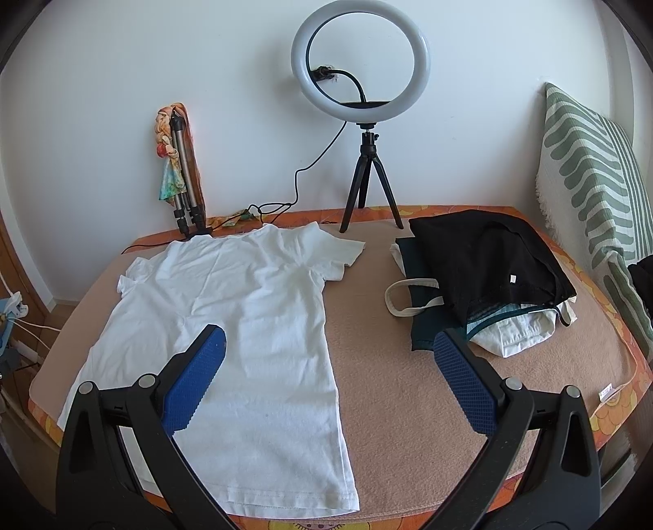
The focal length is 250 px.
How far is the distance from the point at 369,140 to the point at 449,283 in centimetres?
32.9

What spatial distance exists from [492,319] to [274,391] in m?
0.259

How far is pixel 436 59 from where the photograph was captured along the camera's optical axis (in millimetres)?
405

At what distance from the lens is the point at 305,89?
400 mm

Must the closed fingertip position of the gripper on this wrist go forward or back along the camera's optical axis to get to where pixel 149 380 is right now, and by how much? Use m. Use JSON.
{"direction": "back", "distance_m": 0.069}

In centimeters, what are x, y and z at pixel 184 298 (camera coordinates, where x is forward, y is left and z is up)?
(37.1, 24.2, -7.1)

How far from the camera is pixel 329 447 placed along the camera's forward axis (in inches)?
7.20

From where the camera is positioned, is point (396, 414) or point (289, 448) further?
point (396, 414)

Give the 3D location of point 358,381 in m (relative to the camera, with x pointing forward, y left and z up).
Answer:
(0.246, -0.033, -0.134)

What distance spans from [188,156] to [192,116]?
0.102m

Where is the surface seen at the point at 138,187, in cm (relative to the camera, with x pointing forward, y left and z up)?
(56.4, 55.5, 20.3)

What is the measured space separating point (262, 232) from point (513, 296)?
1.550 feet

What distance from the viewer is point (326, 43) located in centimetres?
39.6

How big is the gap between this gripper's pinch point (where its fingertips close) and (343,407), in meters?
0.150

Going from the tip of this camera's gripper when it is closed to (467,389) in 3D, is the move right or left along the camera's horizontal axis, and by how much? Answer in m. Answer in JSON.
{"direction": "right", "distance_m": 0.049}

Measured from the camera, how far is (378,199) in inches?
24.17

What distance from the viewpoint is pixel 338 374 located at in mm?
256

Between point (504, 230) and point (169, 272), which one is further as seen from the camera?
point (169, 272)

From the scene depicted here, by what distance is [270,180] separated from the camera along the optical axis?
0.582 metres

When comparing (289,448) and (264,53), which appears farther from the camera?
(264,53)

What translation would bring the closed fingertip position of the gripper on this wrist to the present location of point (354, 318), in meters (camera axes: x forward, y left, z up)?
(0.194, -0.035, -0.045)

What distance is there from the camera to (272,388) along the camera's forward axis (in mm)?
239

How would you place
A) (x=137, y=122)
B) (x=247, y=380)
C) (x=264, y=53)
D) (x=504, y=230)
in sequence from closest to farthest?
(x=247, y=380), (x=504, y=230), (x=264, y=53), (x=137, y=122)

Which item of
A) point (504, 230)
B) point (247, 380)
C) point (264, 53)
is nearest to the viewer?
point (247, 380)

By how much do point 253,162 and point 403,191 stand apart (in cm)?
37.7

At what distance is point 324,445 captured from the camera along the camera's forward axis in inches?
7.27

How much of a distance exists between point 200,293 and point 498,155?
0.772 m
